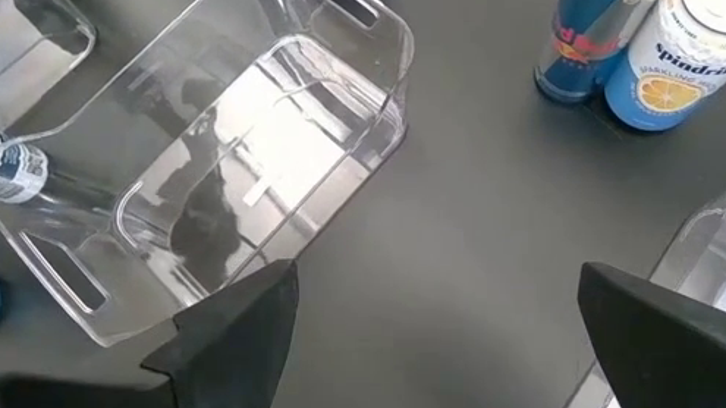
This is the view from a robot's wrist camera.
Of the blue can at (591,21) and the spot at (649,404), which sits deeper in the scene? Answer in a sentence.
The blue can at (591,21) is more distant.

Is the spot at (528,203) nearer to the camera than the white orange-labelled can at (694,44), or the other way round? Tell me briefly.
the white orange-labelled can at (694,44)

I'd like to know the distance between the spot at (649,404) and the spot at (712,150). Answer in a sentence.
It's about 34.8 cm.

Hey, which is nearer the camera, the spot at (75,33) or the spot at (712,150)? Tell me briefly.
The spot at (712,150), it seems.

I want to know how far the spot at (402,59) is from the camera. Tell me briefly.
About 28.8 cm.

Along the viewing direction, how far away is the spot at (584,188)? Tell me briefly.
About 35.1 cm from the camera.

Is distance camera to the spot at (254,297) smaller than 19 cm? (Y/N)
Y

